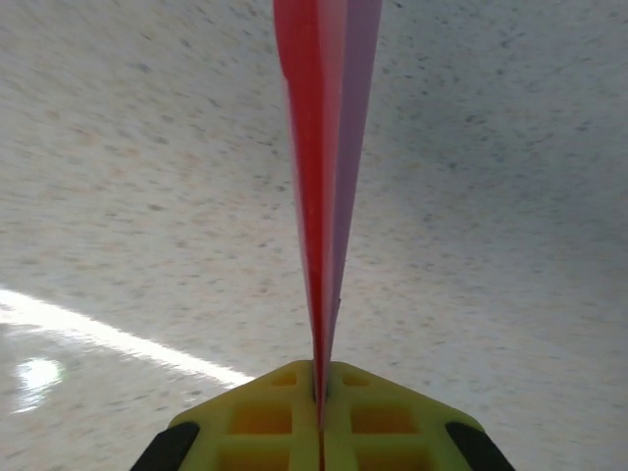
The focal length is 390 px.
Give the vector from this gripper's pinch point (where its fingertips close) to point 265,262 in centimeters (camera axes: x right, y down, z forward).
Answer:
(-3.1, -2.1, 13.4)

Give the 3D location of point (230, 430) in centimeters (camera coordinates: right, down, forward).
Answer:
(-1.4, 3.2, 6.4)

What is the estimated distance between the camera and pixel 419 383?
256 millimetres

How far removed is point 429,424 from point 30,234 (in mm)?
221

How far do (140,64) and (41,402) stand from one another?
7.58 inches

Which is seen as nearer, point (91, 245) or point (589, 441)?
point (91, 245)

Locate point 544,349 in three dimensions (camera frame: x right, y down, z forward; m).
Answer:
(0.165, 0.079, 0.274)

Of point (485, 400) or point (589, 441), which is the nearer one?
point (485, 400)

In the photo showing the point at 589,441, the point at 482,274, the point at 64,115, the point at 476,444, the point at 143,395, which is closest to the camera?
the point at 476,444

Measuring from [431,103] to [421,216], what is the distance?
70 mm

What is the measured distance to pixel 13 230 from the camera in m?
0.199

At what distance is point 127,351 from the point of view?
0.216 metres

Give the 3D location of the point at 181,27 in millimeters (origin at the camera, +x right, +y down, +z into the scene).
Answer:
(-72, -114, 205)

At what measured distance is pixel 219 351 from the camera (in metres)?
0.227

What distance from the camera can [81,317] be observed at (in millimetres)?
210

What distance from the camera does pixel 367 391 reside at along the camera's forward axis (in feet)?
0.241

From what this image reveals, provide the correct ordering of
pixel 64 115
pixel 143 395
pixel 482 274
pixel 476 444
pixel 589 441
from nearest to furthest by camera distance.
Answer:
pixel 476 444
pixel 64 115
pixel 143 395
pixel 482 274
pixel 589 441

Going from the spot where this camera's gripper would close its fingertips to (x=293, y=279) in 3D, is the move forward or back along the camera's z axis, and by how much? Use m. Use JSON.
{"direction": "forward", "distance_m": 0.139}

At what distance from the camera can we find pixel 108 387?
0.216m

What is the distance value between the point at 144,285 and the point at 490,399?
242 millimetres

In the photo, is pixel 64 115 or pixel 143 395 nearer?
pixel 64 115

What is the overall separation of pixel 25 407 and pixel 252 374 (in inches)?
4.87

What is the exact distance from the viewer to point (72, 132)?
0.200 m

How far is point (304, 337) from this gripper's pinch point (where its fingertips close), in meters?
0.146

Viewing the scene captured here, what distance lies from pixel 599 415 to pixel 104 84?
1.321 ft

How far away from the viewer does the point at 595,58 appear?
10.19 inches

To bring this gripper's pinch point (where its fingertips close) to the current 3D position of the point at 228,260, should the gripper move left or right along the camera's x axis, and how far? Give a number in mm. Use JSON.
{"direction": "left", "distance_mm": 52}
